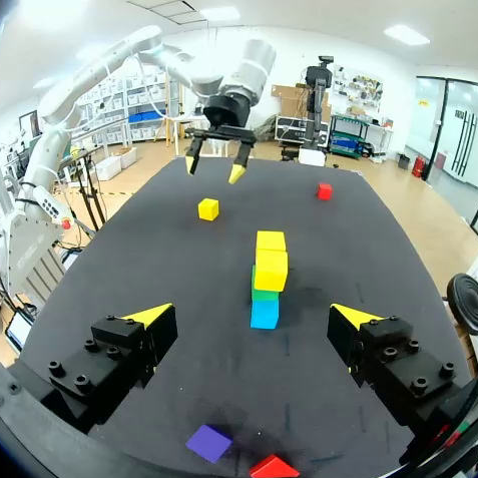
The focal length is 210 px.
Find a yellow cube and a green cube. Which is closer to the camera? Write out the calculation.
Yellow cube: at (270, 278), depth ≈ 20.3 cm
Green cube: at (259, 295), depth ≈ 23.4 cm
Depths: 20.3 < 23.4
Answer: yellow cube
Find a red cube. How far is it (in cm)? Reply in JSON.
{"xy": [326, 189], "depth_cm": 49.3}
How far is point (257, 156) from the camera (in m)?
3.135
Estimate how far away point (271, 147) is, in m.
3.587
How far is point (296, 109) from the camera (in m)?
3.415
